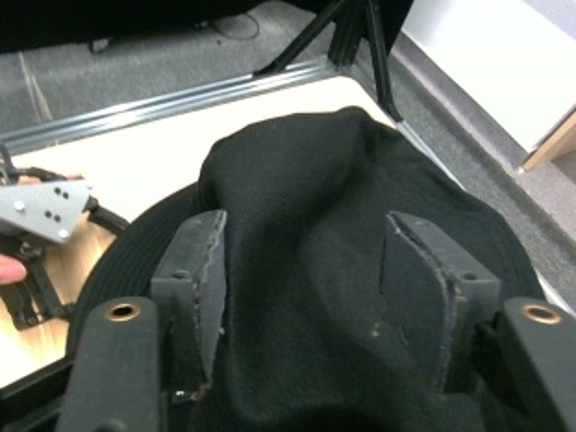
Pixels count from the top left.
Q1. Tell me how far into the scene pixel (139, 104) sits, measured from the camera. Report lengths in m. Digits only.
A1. 1.36

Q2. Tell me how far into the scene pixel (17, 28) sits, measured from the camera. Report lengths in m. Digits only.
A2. 1.27

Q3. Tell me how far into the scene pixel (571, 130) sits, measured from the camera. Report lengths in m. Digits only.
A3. 1.33

